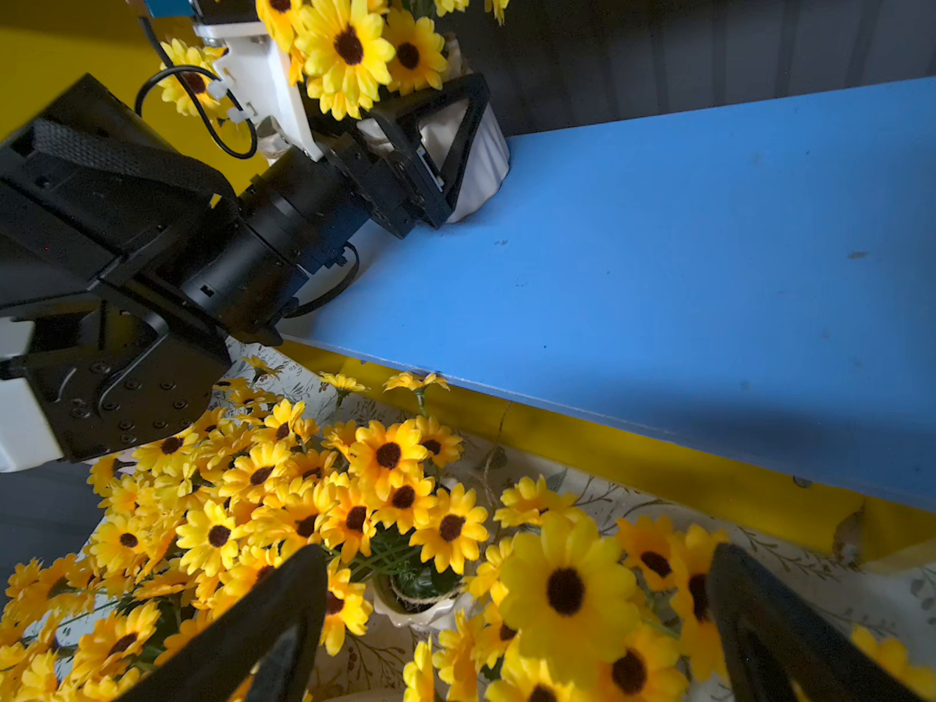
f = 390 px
Q: how far are the fingertips from the sunflower pot seen at (x=487, y=157)?
[A] 16 centimeters
[B] 11 centimeters
[C] 25 centimeters
[D] 7 centimeters
[C] 25 centimeters
